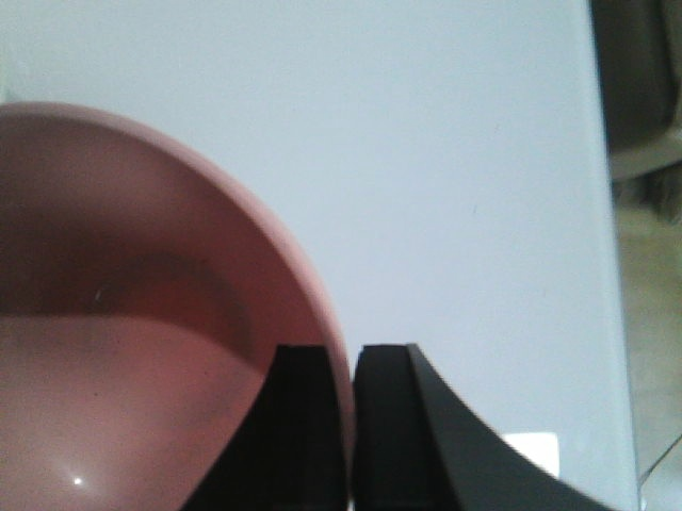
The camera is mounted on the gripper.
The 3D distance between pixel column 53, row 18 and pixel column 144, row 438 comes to 30.0 centimeters.
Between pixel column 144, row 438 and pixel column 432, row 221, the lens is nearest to pixel column 144, row 438.
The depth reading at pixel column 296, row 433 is 8.2 centimeters.
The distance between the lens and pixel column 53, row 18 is 34.0 centimeters.
